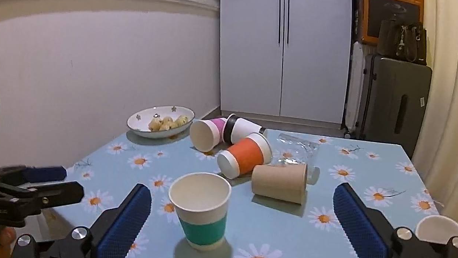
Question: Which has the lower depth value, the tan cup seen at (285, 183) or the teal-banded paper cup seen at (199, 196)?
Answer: The teal-banded paper cup

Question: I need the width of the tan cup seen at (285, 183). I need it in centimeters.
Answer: 5.5 cm

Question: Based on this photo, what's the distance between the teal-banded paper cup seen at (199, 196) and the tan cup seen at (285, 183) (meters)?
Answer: 0.135 m

